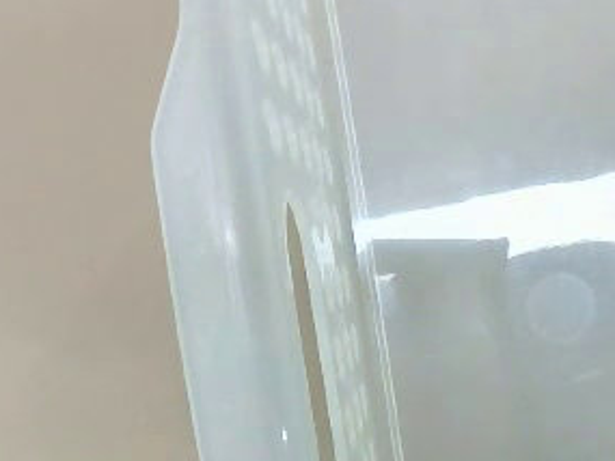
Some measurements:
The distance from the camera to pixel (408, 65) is 19 centimeters.
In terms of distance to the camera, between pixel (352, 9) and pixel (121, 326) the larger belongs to pixel (121, 326).
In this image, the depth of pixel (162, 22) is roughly 22 centimeters.
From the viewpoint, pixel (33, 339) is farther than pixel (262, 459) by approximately 14 centimeters.
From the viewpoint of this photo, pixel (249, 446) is 9 centimeters away.
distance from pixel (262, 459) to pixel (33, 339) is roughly 16 centimeters
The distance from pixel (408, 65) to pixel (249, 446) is 12 centimeters.
